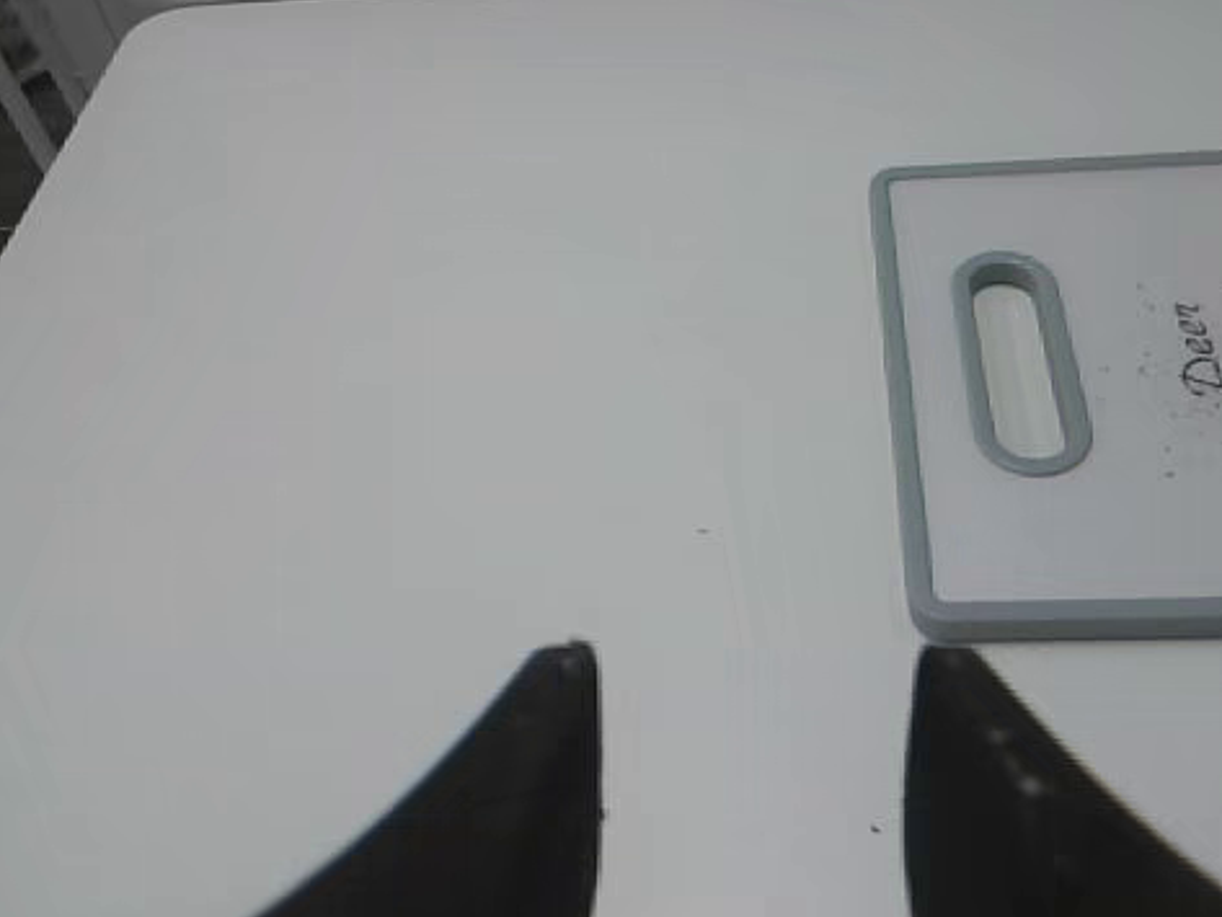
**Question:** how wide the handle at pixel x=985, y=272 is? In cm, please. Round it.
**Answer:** 4

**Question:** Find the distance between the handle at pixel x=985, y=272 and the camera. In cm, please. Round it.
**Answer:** 50

